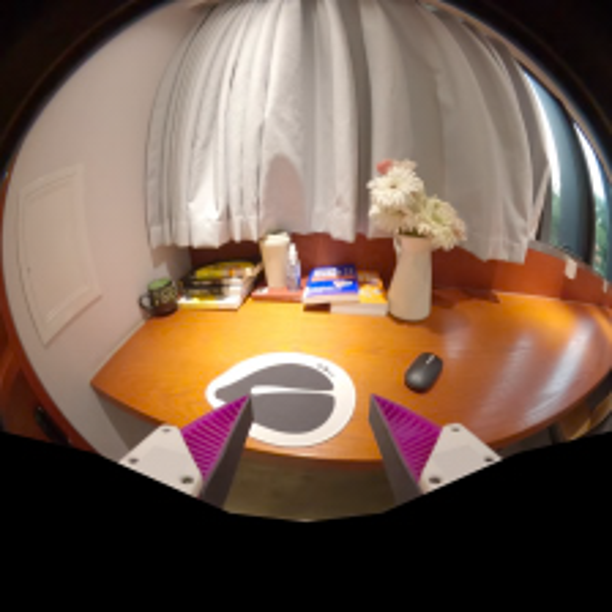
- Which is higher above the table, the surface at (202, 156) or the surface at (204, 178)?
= surface at (202, 156)
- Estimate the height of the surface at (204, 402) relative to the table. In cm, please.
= 0.0
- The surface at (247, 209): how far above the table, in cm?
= 27.3
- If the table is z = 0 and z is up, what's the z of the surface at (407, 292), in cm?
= 7.4
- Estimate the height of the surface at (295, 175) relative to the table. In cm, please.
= 35.3
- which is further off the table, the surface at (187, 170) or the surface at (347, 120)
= surface at (347, 120)
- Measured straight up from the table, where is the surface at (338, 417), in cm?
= 0.0
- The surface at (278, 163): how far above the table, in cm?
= 38.7
